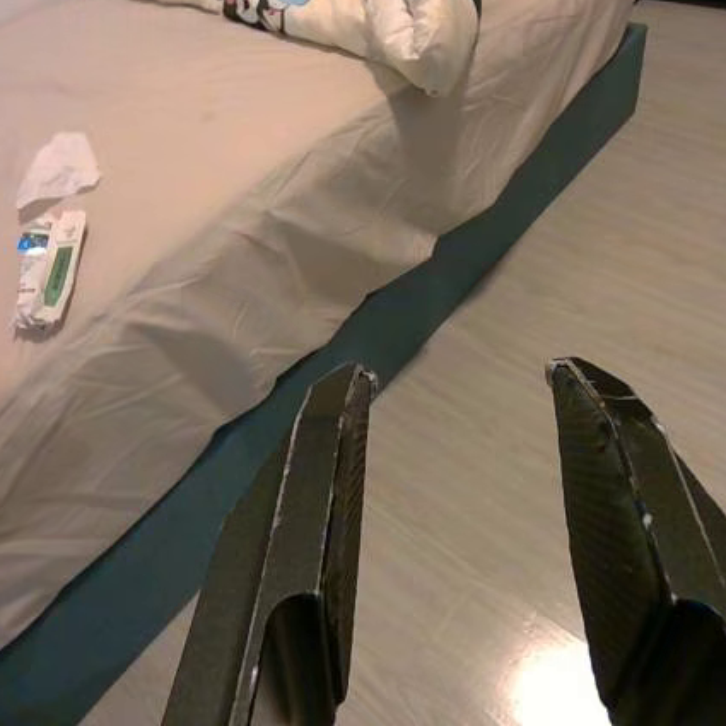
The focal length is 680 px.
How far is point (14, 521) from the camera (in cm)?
59.5
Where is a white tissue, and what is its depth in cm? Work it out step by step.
Pixel: (65, 166)
Edge pixels: (24, 177), (93, 154)
Apparent size = sqrt((93 - 24)^2 + (177 - 154)^2) = 73 px
Real size: about 7.4 cm
Depth = focal length * real size / apparent size = 680 * 7.4 / 73 = 68.9 cm
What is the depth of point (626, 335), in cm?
100.1
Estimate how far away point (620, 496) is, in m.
0.080
